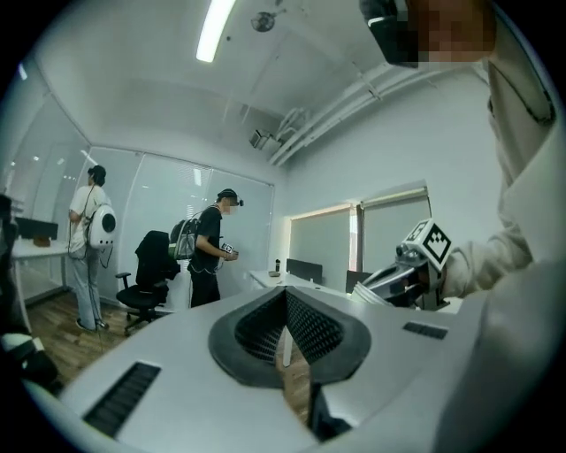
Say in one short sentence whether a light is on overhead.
Yes, a long light on the ceiling is lit.
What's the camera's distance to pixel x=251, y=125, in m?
2.19 meters
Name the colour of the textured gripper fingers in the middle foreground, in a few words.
Black
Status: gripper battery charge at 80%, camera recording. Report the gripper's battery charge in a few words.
80%
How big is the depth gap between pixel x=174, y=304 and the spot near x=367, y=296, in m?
1.21 meters
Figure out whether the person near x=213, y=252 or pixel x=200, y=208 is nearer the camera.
the person near x=213, y=252
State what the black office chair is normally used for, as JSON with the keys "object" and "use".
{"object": "office chair", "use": "sitting on, usually at a desk"}
